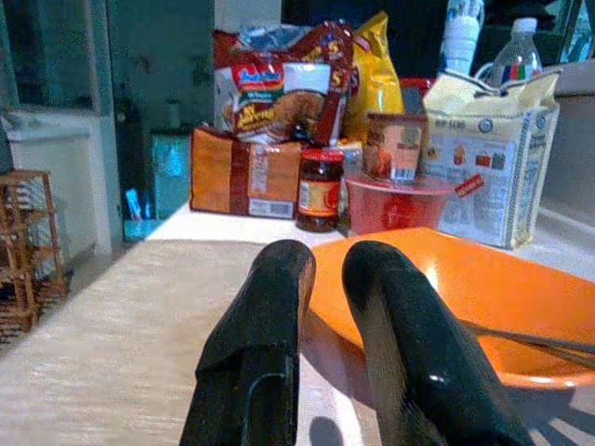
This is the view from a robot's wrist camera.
What's the camera depth reading for the spot at (x=278, y=41)?
563 mm

Tell me the distance from the viewpoint to the spot at (x=99, y=392).
212 mm

The spot at (x=172, y=308) is how far from the camera?
304 mm

